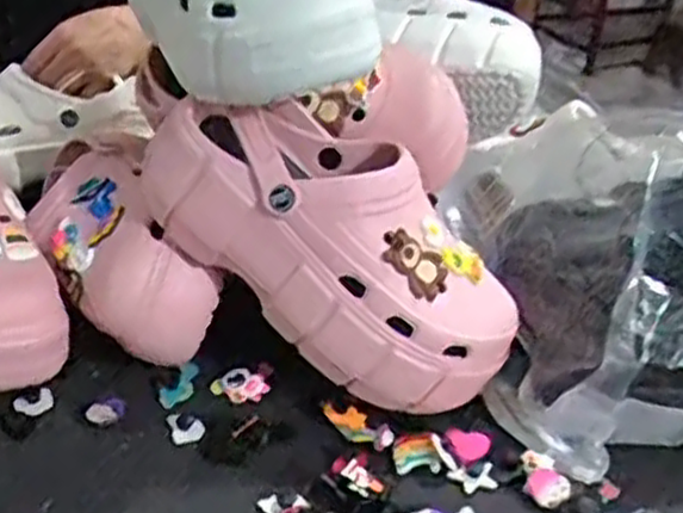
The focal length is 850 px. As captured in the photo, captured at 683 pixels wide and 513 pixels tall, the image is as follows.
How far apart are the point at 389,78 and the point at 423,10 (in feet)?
0.432

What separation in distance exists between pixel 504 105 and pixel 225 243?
0.288m

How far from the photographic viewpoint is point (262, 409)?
551 mm

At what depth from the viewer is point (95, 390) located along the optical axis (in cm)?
54.7

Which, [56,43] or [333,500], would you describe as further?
[56,43]

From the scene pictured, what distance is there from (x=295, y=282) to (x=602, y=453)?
209 mm

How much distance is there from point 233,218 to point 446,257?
0.440 ft

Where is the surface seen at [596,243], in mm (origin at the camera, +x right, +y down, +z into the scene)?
(166, -8, 559)

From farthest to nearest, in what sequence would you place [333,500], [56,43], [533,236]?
[56,43]
[533,236]
[333,500]

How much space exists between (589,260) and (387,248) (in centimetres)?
14.1

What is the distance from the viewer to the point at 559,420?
20.41 inches

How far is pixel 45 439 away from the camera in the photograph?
52.0 cm

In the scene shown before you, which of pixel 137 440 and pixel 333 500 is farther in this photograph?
pixel 137 440

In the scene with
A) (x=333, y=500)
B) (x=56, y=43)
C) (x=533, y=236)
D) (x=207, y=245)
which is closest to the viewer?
(x=333, y=500)

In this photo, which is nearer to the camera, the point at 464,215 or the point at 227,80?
the point at 227,80

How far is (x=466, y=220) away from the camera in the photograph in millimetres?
655

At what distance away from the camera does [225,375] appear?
57.4 cm

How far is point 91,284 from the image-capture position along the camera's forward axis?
0.558m

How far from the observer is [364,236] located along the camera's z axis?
0.501 meters

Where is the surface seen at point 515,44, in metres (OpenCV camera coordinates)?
(0.137, -0.166, 0.670)

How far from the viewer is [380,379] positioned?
513 mm

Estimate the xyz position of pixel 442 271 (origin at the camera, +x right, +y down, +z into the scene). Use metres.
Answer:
(0.062, 0.009, 0.520)

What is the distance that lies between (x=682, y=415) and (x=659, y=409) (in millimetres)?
14
